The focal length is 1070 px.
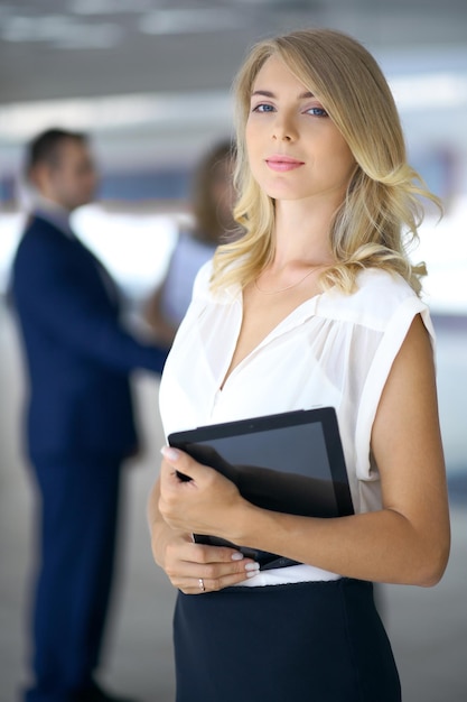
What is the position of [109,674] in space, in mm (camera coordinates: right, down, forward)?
(-422, 1096, 3641)

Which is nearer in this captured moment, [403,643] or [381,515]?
[381,515]

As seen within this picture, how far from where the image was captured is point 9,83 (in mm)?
8195

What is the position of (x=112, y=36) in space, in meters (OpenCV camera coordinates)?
(-0.79, -2.05, 7.00)

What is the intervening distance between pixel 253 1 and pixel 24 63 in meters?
2.52

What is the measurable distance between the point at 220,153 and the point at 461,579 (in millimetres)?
2077

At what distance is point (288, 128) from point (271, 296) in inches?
10.3

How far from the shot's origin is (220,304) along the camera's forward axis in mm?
1705

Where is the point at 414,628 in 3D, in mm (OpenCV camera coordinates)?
(675, 1032, 3994)

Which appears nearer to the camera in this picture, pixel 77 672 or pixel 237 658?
pixel 237 658

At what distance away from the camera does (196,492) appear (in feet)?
4.57

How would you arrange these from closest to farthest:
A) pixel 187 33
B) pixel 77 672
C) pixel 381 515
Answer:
pixel 381 515 < pixel 77 672 < pixel 187 33

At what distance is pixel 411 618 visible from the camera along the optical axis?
4090 millimetres

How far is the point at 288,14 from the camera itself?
612cm

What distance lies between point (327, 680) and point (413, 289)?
0.55 metres

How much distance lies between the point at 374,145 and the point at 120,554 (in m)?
2.51

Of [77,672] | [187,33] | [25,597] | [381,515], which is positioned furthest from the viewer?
[187,33]

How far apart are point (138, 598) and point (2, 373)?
17.2ft

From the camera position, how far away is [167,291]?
381 centimetres

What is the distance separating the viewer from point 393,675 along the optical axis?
4.94 feet

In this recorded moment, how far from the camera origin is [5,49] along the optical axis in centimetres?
743

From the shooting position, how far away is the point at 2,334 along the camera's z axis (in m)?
10.4
